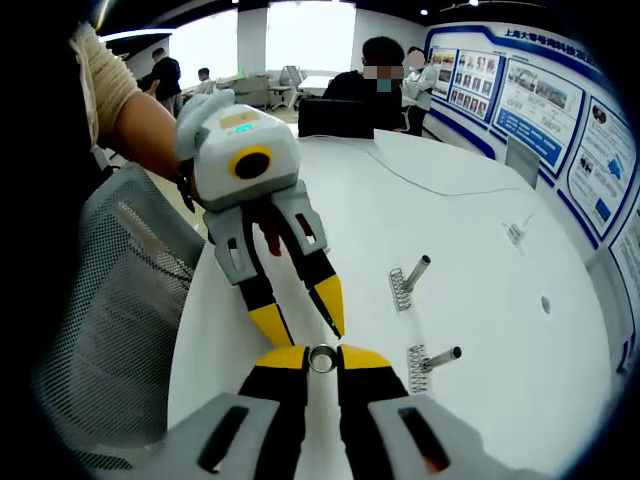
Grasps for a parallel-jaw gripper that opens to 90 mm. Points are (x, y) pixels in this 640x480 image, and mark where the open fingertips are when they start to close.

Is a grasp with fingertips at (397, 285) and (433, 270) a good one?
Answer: Yes

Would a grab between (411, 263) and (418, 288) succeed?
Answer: Yes

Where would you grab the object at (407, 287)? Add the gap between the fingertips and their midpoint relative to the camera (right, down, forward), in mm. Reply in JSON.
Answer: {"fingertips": [[395, 283], [431, 268]], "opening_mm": 57, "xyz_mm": [104, 31, 222]}

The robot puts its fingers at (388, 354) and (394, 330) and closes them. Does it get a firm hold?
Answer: No

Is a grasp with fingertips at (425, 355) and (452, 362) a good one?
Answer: Yes

